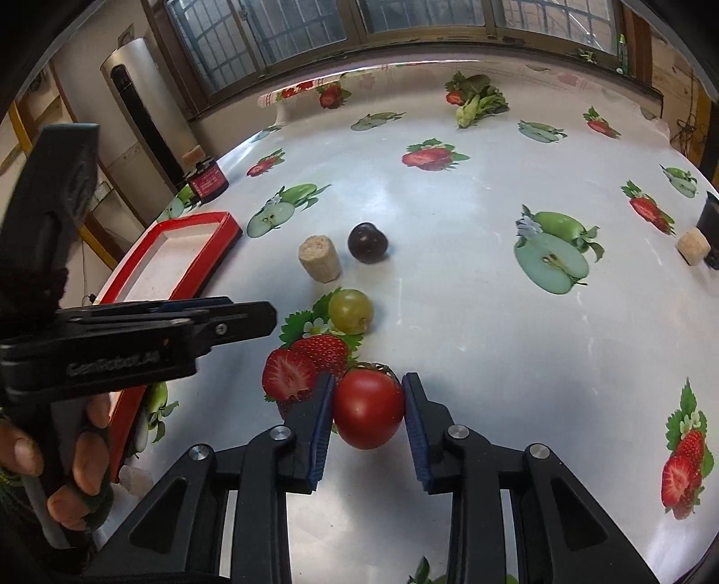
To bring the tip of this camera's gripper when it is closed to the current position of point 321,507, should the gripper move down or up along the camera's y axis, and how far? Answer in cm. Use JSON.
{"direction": "down", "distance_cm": 6.6}

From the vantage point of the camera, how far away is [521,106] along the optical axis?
32.5 cm

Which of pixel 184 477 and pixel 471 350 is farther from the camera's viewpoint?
pixel 471 350

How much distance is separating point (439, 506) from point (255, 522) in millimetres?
95

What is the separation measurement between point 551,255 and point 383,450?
17.2cm

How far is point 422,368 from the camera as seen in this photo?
14.7 centimetres

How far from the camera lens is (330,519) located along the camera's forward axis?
0.110m

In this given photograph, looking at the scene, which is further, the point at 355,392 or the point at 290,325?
the point at 290,325

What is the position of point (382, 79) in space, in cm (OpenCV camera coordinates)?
(3.0, -44.8, 40.0)

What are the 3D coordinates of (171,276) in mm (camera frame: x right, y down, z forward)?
(-229, -38, 265)

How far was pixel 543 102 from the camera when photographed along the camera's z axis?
0.309m

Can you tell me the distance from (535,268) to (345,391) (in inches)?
5.85

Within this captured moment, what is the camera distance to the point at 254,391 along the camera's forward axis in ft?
0.535

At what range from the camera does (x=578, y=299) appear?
142 millimetres

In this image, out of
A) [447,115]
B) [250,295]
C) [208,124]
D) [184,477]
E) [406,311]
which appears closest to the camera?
[184,477]

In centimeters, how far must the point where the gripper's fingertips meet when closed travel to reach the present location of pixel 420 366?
3.5

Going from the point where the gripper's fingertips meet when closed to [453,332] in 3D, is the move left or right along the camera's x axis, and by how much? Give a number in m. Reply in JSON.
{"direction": "right", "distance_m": 0.049}

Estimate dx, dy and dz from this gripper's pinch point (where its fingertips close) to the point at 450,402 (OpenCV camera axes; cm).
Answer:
(4.2, 1.2, 0.4)

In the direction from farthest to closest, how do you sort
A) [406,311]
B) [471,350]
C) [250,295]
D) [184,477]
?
[250,295] → [406,311] → [471,350] → [184,477]

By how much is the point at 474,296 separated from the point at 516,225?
0.264ft

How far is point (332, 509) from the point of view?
0.373ft

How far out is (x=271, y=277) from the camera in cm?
21.8

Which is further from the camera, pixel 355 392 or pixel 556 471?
pixel 355 392

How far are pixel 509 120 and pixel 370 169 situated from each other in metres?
0.252

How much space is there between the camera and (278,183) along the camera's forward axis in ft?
1.053

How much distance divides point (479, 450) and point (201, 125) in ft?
7.646

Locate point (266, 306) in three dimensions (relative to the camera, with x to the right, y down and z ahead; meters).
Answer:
(-0.052, -0.002, 0.138)
